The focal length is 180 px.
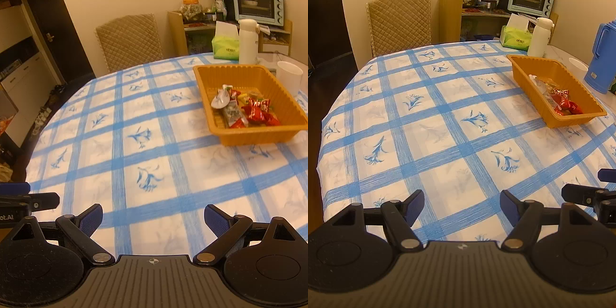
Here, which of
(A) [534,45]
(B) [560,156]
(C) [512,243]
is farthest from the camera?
(A) [534,45]

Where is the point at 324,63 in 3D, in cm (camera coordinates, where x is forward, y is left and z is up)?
(198.5, 231.5, 150.3)

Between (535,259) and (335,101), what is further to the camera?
(335,101)

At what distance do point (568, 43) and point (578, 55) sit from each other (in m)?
0.140

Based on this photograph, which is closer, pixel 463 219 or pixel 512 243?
pixel 512 243

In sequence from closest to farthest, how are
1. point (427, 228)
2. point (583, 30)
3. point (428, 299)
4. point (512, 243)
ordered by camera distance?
point (428, 299) < point (512, 243) < point (427, 228) < point (583, 30)

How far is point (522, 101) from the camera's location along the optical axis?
1.408 feet

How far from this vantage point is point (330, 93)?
5.100 feet

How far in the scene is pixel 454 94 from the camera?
42.2 centimetres

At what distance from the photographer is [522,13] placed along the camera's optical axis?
3.255 feet

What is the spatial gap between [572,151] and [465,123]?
0.253 metres

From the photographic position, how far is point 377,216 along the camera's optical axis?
0.287ft

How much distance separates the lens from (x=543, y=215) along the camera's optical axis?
8.5cm

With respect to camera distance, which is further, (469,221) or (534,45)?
(534,45)

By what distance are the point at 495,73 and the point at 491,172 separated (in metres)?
0.341

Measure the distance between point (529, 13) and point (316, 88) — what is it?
99.95 inches

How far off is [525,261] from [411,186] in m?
0.260

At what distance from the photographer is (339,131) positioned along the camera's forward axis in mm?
340

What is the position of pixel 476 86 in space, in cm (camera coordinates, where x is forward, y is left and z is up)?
(44.7, -3.9, 18.1)

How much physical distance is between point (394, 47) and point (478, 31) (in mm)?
767

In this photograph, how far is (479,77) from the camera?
477mm

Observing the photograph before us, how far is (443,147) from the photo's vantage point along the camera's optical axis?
0.333 metres

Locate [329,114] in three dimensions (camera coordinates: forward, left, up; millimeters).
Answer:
(369, 358, 103)
